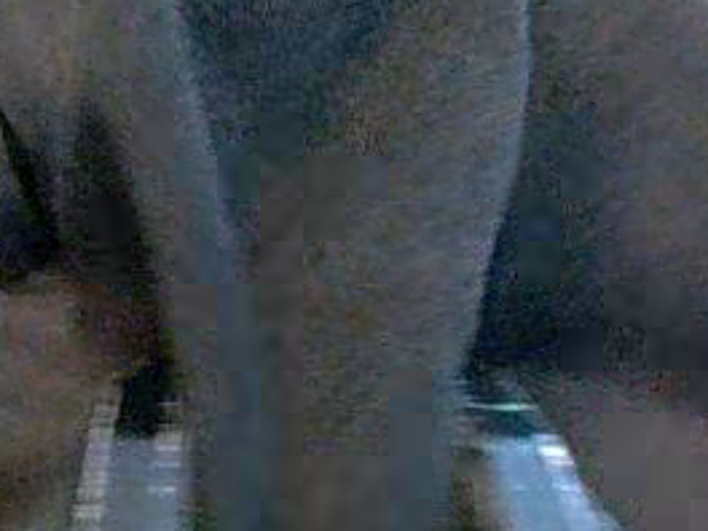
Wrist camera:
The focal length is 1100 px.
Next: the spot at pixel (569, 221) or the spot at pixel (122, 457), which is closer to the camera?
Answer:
the spot at pixel (122, 457)
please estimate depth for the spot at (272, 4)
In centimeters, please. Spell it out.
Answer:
ten centimetres
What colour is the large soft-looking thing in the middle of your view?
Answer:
It is a dull greyish brown.
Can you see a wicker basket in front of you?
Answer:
No, there isn't one.
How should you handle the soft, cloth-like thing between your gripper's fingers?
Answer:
Pinch it gently but firmly between your fingers and lift slowly so it doesn't slip or snag.
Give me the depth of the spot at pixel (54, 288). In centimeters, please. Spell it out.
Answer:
eleven centimetres
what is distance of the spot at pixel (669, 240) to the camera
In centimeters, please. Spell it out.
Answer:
eleven centimetres
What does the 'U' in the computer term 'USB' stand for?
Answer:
Universal
